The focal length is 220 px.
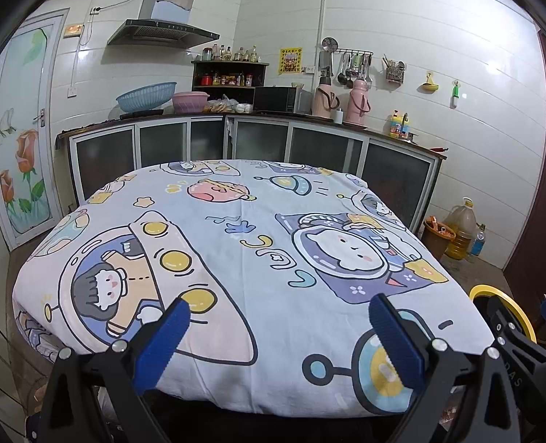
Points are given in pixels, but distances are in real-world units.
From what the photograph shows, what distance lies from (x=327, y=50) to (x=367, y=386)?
2410mm

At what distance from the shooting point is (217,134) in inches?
78.08

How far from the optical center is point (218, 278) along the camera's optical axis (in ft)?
0.92

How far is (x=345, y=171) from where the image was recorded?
4.905ft

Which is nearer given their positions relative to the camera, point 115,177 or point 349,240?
point 349,240

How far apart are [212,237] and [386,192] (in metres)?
1.37

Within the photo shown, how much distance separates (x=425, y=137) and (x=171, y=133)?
2.11 metres

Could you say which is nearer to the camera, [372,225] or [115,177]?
[372,225]

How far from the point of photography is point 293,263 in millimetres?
330

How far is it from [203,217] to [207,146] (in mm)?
1735

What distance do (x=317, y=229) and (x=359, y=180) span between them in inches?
21.35

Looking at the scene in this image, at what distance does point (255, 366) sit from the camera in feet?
0.57

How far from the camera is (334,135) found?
4.760 ft

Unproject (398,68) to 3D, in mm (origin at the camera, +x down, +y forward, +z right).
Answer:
(-1322, 1331, 1035)

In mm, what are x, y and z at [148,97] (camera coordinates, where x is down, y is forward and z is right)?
(-981, 1349, -972)

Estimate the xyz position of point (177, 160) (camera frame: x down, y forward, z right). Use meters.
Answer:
(-0.522, 1.707, -0.796)

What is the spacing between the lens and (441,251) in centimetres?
124.9

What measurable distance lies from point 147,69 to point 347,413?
2557 millimetres

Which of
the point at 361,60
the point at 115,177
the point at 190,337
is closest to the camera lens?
the point at 190,337

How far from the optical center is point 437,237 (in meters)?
1.21

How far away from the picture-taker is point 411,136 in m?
1.49

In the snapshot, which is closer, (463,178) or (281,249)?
(281,249)

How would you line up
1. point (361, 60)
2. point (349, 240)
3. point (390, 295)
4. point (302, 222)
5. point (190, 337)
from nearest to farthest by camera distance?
point (190, 337) → point (390, 295) → point (349, 240) → point (302, 222) → point (361, 60)
